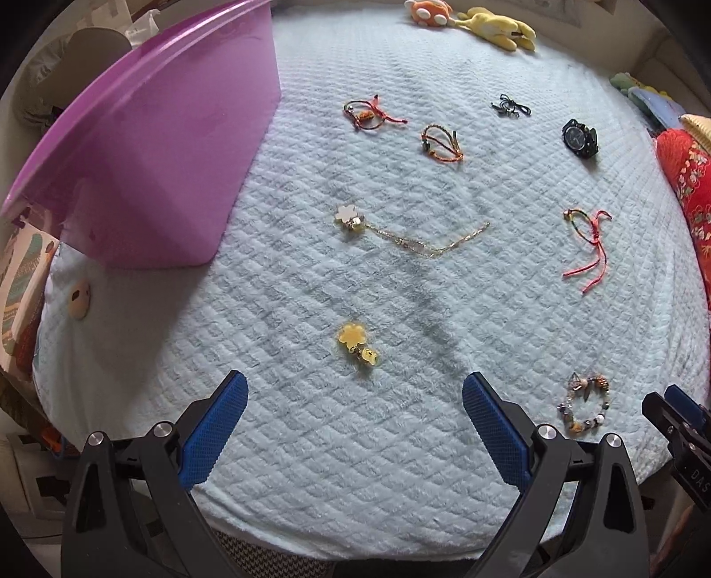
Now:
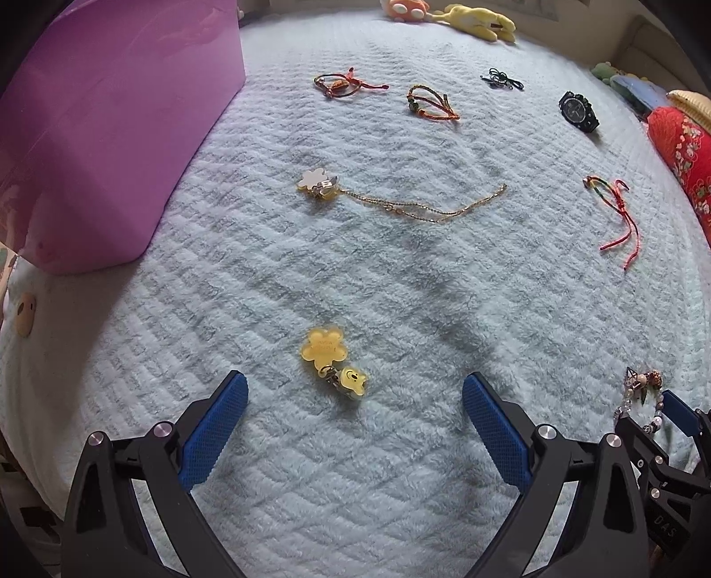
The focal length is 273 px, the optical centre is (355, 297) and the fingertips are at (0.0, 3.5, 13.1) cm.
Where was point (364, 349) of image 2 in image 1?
[377, 337]
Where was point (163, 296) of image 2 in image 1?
[235, 294]
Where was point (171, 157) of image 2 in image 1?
[226, 175]
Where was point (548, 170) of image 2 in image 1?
[531, 206]
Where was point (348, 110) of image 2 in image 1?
[373, 144]
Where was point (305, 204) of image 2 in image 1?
[341, 233]
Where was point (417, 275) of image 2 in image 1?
[413, 292]
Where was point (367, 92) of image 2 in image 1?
[389, 125]
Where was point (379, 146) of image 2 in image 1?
[396, 185]
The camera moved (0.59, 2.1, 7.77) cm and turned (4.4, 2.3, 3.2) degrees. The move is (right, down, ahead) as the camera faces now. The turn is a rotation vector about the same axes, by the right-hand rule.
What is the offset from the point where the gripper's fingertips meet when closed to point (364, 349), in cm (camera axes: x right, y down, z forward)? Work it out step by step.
Same point in image 1: (377, 337)
Lens distortion: small
With the camera's turn undone = (377, 337) rotated by (-4.4, -2.3, -3.2) degrees = (369, 358)
Disparity in y = 358 - 349 = 9 px, too small to triangulate
Depth ≈ 12.2 cm
Right of the camera = (x - centre x) · depth / focal length = (364 - 355) · 12.2 / 273 = 0.4 cm
Down from the camera = (y - centre y) · depth / focal length = (349 - 297) · 12.2 / 273 = 2.3 cm
Offset = (right, down, depth) - fingertips = (0.4, 2.3, 12.2) - (0.0, 3.5, 13.1) = (0.4, -1.2, -0.9) cm
Between the fingers? maybe
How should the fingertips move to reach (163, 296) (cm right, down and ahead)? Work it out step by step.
Same point in image 1: (235, 294)
Lens distortion: too large to triangulate
Depth ≈ 13.7 cm
Right of the camera ≈ -11.7 cm
Down from the camera ≈ -0.1 cm
Offset = (right, down, depth) - fingertips = (-11.7, -0.1, 13.7) - (0.0, 3.5, 13.1) = (-11.7, -3.6, 0.6) cm
Between the fingers? no
